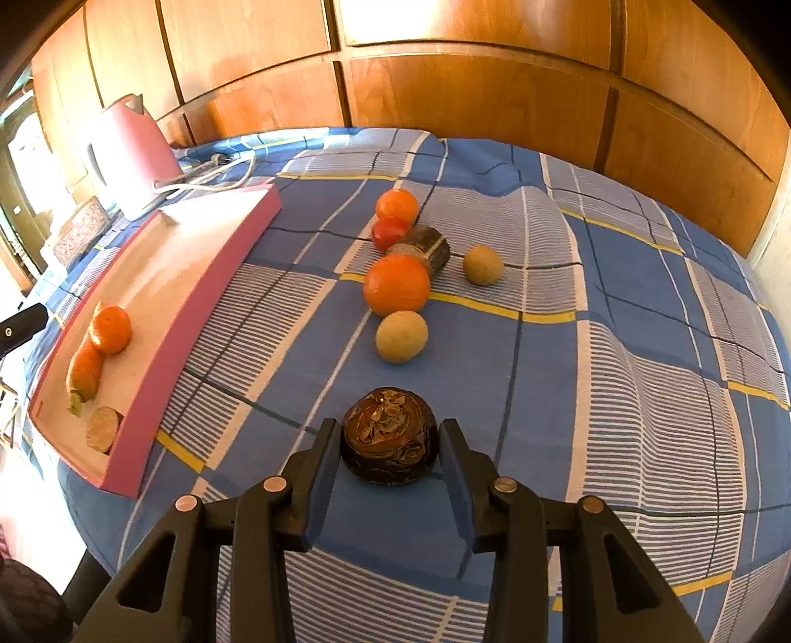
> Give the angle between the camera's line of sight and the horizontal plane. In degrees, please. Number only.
49
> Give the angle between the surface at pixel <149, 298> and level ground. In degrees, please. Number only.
1
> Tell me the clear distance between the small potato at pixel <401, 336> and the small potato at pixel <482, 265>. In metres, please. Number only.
0.06
